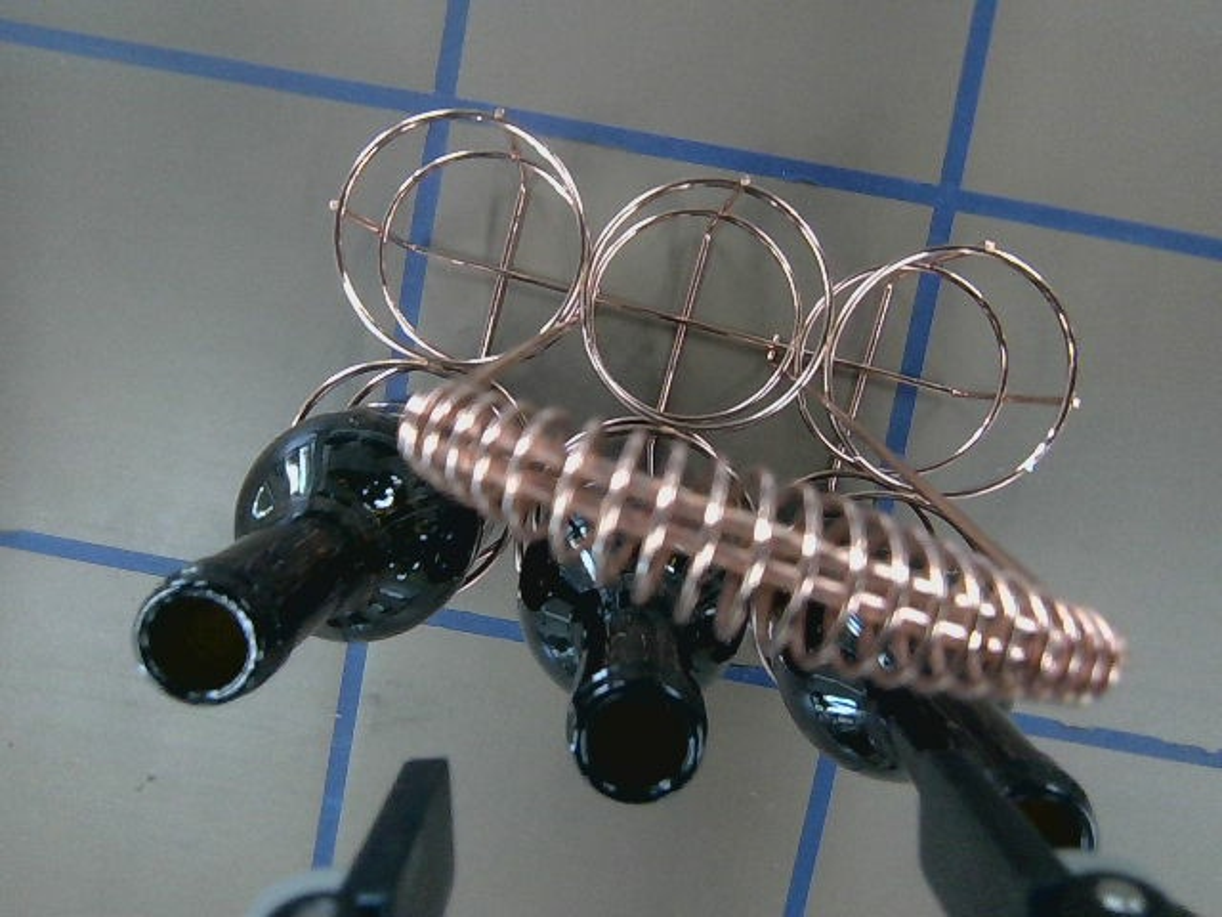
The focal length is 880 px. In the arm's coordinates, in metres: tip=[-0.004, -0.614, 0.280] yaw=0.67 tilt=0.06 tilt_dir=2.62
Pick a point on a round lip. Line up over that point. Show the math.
Round lip: at (634, 734)
Spot straight below the gripper: (679, 760)
Gap right in the image: about -0.008 m
Gap up in the image: about 0.004 m
Image right, in the arm's axes = (cos(yaw), sin(yaw)) = (cos(0.67), sin(0.67)) = (0.784, 0.621)
Image up, in the arm's axes = (-sin(yaw), cos(yaw)) = (-0.621, 0.784)
Move = gap right * image right + gap up * image up = -0.008 * (0.784, 0.621) + 0.004 * (-0.621, 0.784) = (-0.009, -0.002) m
Target = tip + move = (-0.004, -0.614) + (-0.009, -0.002) = (-0.013, -0.616) m
Length of the move = sqrt((-0.009)^2 + (-0.002)^2) = 0.009 m
Lined up before the move (within 0.02 m)? 0.009 < 0.02, so yes
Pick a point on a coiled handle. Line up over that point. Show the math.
Coiled handle: at (764, 545)
Spot straight below the gripper: (679, 760)
Gap right in the image: about 0.007 m
Gap up in the image: about 0.051 m
Image right, in the arm's axes = (cos(yaw), sin(yaw)) = (cos(0.67), sin(0.67)) = (0.784, 0.621)
Image up, in the arm's axes = (-sin(yaw), cos(yaw)) = (-0.621, 0.784)
Move = gap right * image right + gap up * image up = 0.007 * (0.784, 0.621) + 0.051 * (-0.621, 0.784) = (-0.026, 0.044) m
Target = tip + move = (-0.004, -0.614) + (-0.026, 0.044) = (-0.030, -0.570) m
Length of the move = sqrt((-0.026)^2 + 0.044^2) = 0.051 m
Lined up before the move (within 0.02 m)? 0.051 >= 0.02, so no
